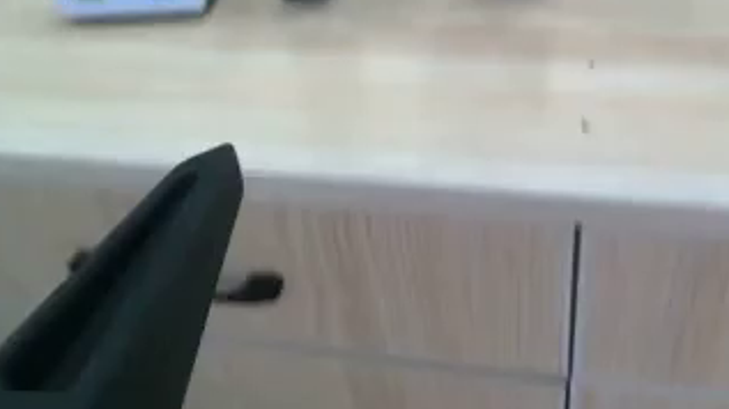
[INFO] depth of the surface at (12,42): 51.3cm
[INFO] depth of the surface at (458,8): 46.5cm
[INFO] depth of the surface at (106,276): 9.8cm
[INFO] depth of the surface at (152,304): 9.4cm
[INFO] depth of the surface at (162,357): 9.7cm
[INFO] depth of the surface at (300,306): 46.1cm
